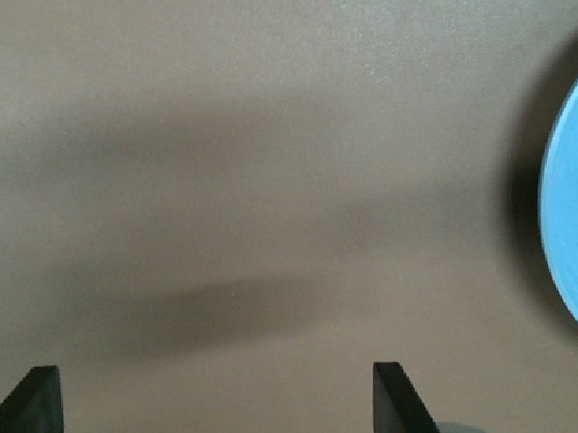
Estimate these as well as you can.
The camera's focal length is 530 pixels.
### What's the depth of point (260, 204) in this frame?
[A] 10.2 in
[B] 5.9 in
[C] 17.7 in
[A] 10.2 in

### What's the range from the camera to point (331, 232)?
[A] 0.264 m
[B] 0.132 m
[A] 0.264 m

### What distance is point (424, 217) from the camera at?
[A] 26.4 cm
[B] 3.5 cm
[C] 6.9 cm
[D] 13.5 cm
[A] 26.4 cm

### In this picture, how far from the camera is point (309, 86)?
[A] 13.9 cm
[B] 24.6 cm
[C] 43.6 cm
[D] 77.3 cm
[B] 24.6 cm

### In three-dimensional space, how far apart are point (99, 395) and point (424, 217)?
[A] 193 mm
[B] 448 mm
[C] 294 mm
[A] 193 mm

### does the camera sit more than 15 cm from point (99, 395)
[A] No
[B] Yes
[B] Yes

